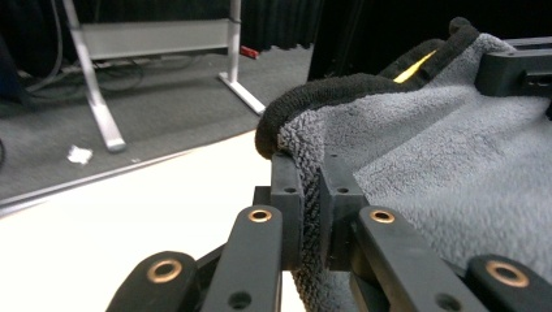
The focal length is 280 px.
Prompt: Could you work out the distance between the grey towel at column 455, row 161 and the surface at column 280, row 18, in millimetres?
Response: roughly 2307 mm

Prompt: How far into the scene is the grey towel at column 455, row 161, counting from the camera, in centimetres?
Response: roughly 13.4 cm

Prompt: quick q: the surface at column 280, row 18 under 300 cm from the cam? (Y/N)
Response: Y

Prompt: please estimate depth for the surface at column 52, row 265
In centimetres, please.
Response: roughly 23.3 cm

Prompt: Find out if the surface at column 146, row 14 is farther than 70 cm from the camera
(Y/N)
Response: Y

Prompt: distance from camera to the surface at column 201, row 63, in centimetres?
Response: roughly 187.9 cm

